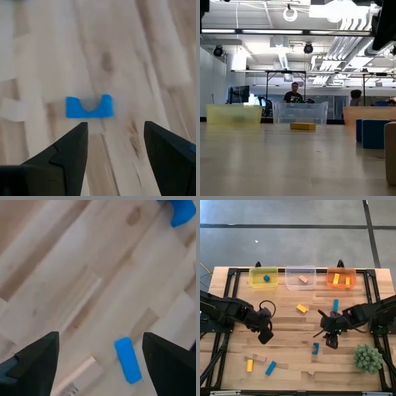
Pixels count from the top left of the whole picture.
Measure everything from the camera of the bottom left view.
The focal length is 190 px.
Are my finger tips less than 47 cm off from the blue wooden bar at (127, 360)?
yes
